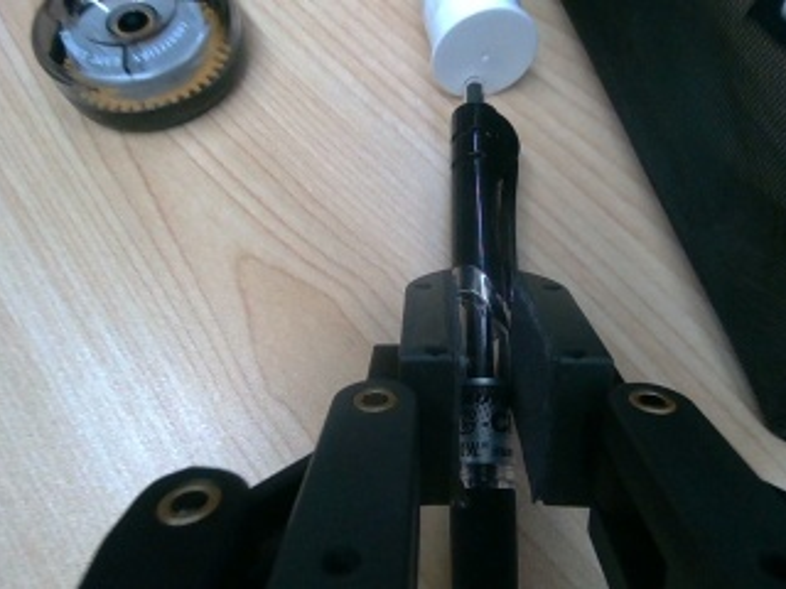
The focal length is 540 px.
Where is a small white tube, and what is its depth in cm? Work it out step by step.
Location: (475, 40)
Edge pixels: (431, 49), (536, 49)
Size in pixels = 536 - 431 = 105 px
Real size ~ 2.7 cm
Depth = focal length * real size / size in pixels = 540 * 2.7 / 105 = 13.9 cm
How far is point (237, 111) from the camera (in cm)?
14.0
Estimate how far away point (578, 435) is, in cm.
7.6
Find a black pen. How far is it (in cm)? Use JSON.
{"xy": [480, 234], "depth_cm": 9.8}
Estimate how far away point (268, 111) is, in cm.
14.0
